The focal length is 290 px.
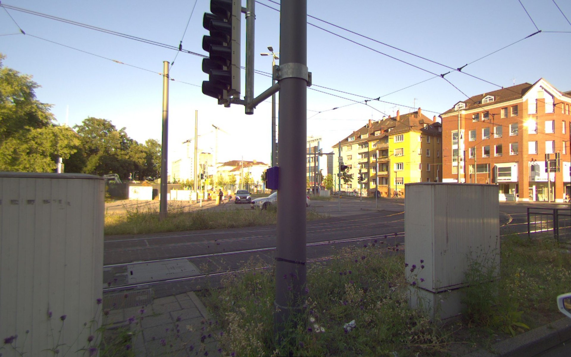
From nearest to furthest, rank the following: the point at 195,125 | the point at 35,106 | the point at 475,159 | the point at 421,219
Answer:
the point at 421,219 → the point at 195,125 → the point at 35,106 → the point at 475,159

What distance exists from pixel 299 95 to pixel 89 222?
10.8 meters

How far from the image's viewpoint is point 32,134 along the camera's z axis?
45486mm

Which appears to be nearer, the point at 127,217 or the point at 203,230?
the point at 203,230

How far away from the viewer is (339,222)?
1220 centimetres

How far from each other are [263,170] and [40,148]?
6029 cm

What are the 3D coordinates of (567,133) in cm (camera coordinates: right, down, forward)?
(4741, -766, 4957)

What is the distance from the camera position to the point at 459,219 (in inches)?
125

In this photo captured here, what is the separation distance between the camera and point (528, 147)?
56.2 meters

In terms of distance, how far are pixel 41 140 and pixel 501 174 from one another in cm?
8403

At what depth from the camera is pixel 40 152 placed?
55.2m

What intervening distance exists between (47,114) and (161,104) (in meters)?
51.1

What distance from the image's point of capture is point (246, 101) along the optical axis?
353 centimetres

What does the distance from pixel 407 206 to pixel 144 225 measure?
8.96 meters

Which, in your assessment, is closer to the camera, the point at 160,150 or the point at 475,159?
the point at 160,150

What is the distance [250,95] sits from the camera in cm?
346

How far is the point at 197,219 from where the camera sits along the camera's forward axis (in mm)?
10564

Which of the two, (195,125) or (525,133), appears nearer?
(195,125)

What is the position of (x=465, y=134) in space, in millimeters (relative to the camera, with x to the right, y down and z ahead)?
(35041, -8803, 57568)

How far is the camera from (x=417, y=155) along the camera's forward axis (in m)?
68.6

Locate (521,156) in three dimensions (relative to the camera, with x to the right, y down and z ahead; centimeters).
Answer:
(3978, -405, 4978)

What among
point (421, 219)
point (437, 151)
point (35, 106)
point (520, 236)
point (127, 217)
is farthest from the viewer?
point (437, 151)

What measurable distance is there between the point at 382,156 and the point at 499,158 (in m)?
25.5
